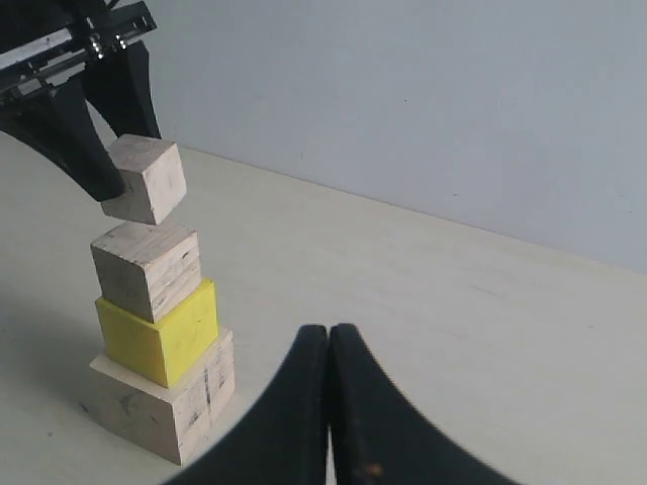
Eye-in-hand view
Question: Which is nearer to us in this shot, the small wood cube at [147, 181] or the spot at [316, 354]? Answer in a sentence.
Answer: Of the small wood cube at [147, 181] and the spot at [316, 354], the camera is closer to the spot at [316, 354].

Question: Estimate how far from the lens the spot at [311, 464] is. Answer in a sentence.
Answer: Relative to the camera, the spot at [311, 464] sits at a depth of 6.6 cm.

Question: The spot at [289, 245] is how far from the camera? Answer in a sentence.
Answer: From the viewpoint of this photo, the spot at [289, 245] is 66.2 cm away.

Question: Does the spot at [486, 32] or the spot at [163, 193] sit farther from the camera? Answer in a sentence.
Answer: Between the spot at [486, 32] and the spot at [163, 193], the one lying at greater depth is the spot at [486, 32].

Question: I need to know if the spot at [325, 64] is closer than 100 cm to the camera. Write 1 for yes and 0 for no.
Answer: 1

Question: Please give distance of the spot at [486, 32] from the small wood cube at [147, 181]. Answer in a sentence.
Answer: The distance of the spot at [486, 32] from the small wood cube at [147, 181] is about 47.0 cm.

